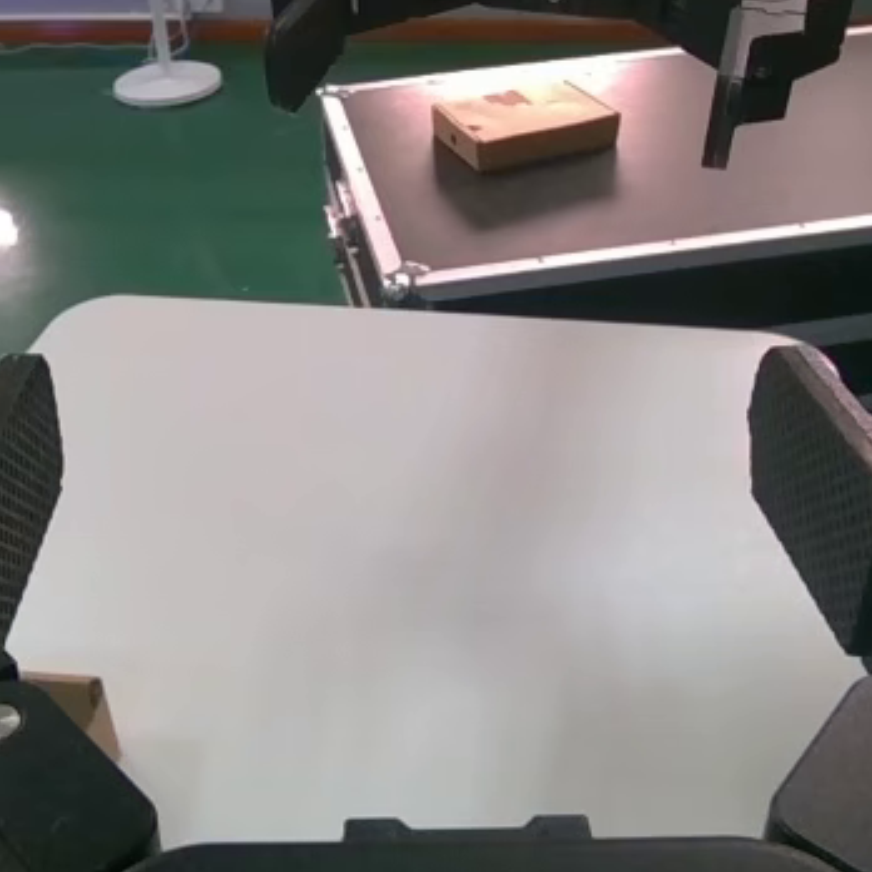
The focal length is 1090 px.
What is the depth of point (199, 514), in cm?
65.9
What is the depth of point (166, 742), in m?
0.528
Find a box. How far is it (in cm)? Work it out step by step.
Position in the image: (504, 129)
Opposite edges: (440, 139), (615, 112)
Size in pixels = sqrt((615 - 440)^2 + (139 - 112)^2) = 177 px
Actual size: about 27.6 cm
Distance from the camera = focal length * actual size / size in pixels = 1090 * 27.6 / 177 = 170.0 cm
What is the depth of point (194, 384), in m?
0.768
